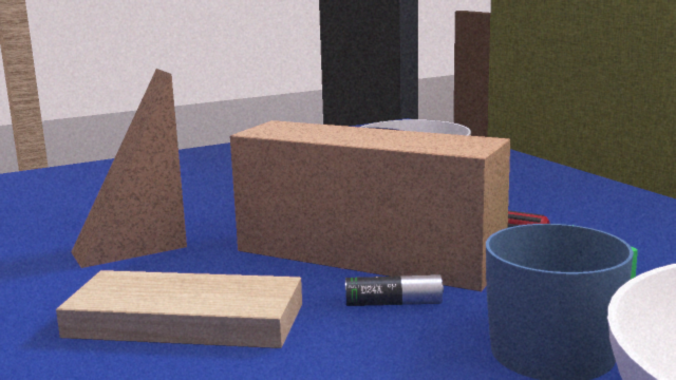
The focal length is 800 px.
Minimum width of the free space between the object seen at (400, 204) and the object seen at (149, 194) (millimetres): 50 mm
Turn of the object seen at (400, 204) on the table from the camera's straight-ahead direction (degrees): 62°
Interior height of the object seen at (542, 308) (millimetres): 63 mm
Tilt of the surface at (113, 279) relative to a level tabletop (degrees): 0°
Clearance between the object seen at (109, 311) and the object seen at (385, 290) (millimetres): 32 mm
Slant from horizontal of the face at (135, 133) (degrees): 59°
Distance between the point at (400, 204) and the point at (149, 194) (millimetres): 224 mm
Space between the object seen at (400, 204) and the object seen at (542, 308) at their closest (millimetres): 56 mm
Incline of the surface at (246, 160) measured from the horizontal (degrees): 90°
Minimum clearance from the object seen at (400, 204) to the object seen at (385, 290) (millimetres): 20 mm
